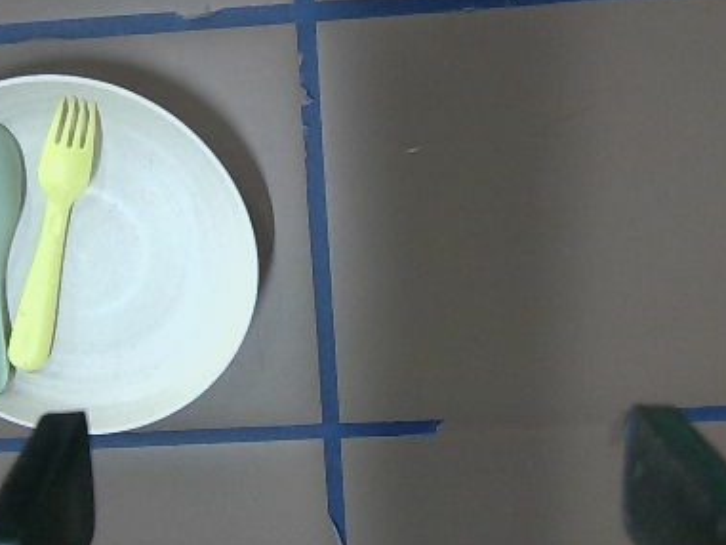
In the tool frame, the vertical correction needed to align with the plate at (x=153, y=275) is 6.1cm down.
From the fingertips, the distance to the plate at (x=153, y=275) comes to 33.7cm.
